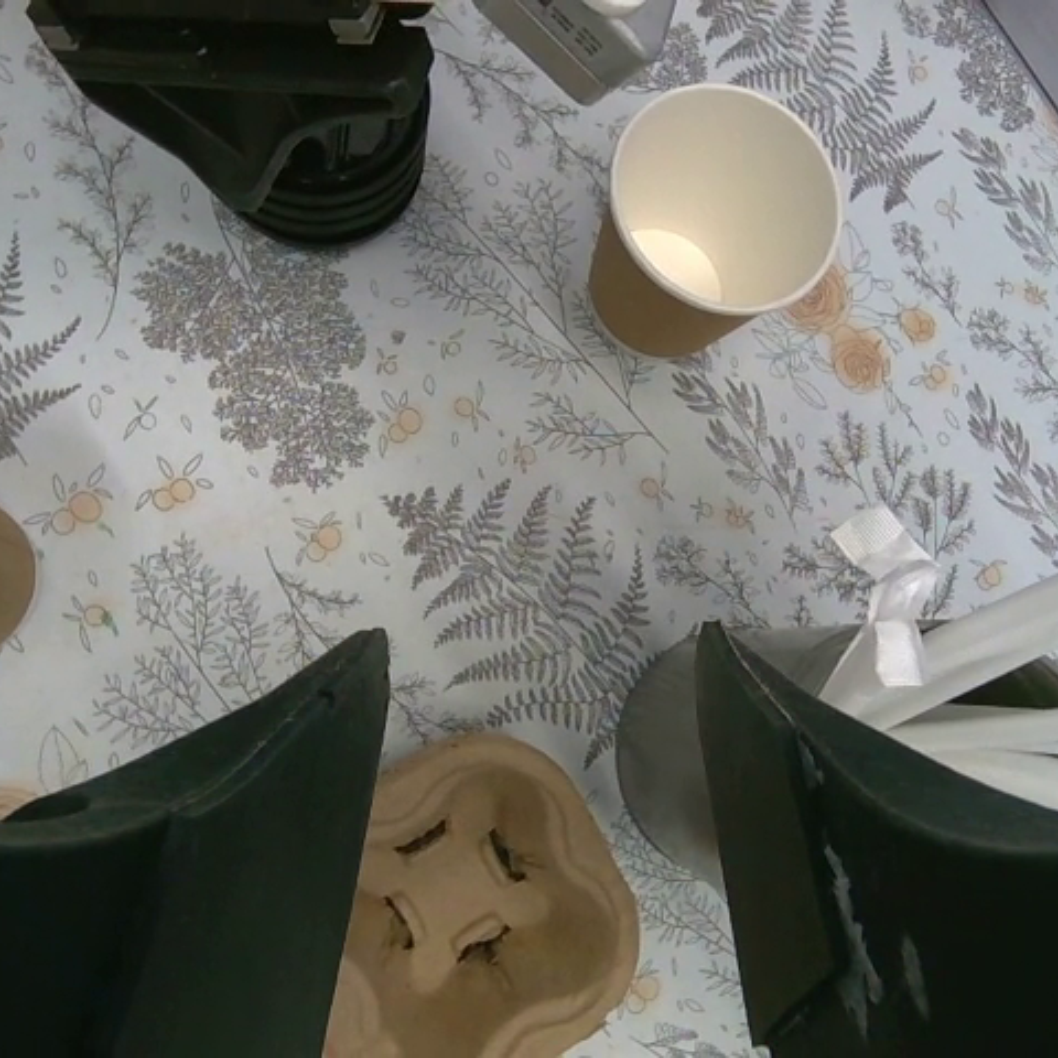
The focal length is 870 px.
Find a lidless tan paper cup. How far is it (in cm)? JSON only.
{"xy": [721, 221], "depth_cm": 37.6}
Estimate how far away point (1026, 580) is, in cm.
41.3
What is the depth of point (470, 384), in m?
0.38
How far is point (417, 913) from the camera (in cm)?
31.6
